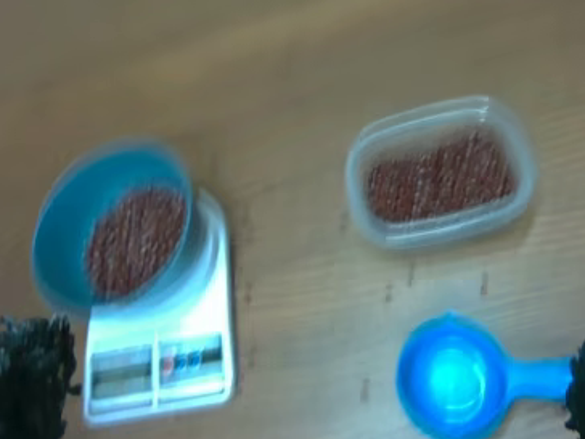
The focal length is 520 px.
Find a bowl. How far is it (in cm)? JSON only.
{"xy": [407, 132], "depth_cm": 50.7}
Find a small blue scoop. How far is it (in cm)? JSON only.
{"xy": [460, 381], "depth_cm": 43.2}
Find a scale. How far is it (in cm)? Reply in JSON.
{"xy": [161, 336], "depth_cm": 51.1}
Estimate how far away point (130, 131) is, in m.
0.672
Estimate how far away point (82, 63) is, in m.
0.758
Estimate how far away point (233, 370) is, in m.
0.486
